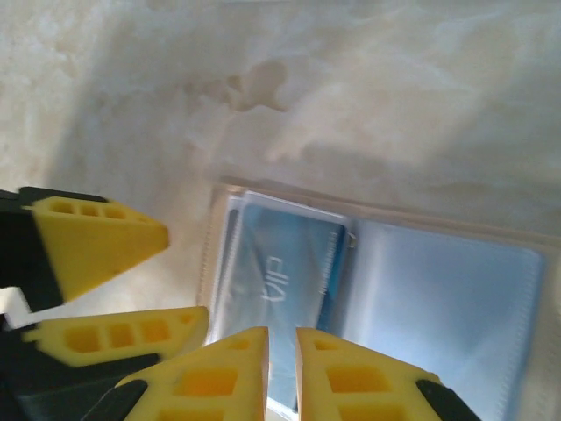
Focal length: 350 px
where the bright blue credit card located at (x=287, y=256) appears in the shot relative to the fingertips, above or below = Above.
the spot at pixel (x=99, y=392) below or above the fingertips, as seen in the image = Below.
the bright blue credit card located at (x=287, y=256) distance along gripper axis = 6.8 cm.
